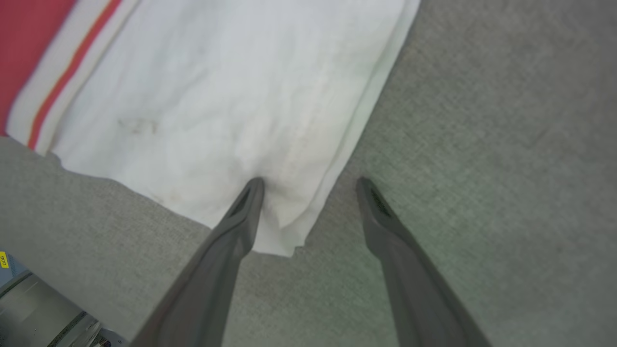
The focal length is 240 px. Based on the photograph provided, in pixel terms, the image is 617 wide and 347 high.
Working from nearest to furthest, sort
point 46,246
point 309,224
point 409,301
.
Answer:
1. point 409,301
2. point 309,224
3. point 46,246

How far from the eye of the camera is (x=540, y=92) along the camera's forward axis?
81 mm

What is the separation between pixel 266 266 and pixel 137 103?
0.089 m

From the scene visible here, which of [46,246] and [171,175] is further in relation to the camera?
[46,246]

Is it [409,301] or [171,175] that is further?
[171,175]

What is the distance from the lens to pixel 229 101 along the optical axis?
8.8 cm

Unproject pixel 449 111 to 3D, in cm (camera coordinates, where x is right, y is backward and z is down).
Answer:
(5.2, -8.5, -2.2)

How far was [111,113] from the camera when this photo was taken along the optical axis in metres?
0.093

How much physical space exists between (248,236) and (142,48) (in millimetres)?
79

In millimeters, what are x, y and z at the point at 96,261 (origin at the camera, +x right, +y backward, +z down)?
(-116, -124, 50)

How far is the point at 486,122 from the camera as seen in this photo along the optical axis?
8.5cm

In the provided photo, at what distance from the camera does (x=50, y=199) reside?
11.4 centimetres

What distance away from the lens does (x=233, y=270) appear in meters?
0.074

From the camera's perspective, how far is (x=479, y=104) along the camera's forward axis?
84 mm

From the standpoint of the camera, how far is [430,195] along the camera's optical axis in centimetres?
9.5

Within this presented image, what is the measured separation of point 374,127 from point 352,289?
7.7 centimetres

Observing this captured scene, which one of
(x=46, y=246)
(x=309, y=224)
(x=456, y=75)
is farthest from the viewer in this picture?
(x=46, y=246)

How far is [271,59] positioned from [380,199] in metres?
0.064

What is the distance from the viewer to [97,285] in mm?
130

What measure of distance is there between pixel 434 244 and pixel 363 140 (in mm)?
57

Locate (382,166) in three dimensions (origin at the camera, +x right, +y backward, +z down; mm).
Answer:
(30, -93, -2)

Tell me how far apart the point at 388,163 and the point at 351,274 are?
5.5 cm
